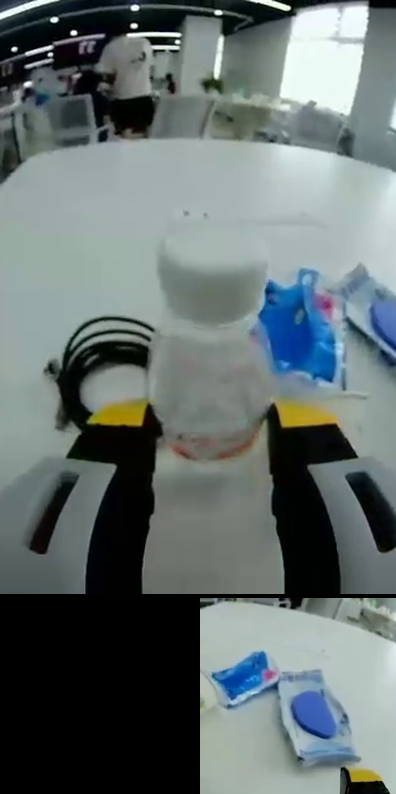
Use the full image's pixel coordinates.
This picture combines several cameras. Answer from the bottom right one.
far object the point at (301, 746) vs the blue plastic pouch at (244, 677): blue plastic pouch at (244, 677)
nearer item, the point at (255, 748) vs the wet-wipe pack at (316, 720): point at (255, 748)
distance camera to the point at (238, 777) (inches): 7.5
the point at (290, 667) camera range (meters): 0.420
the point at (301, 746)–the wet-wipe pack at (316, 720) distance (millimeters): 63
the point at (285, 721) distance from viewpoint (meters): 0.258
